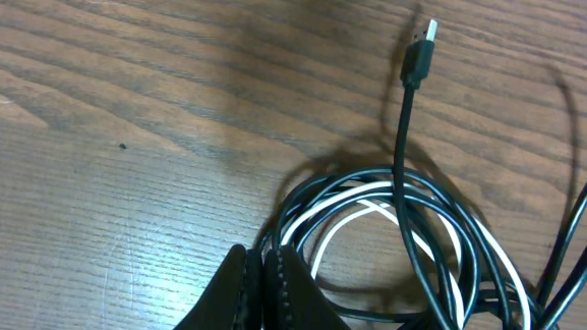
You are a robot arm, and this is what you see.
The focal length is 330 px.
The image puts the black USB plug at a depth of 16 cm.
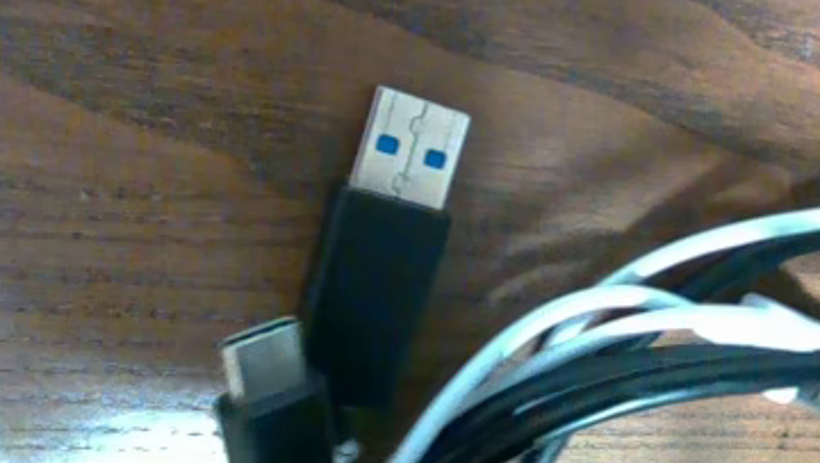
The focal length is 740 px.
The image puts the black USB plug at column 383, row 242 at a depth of 9 cm.
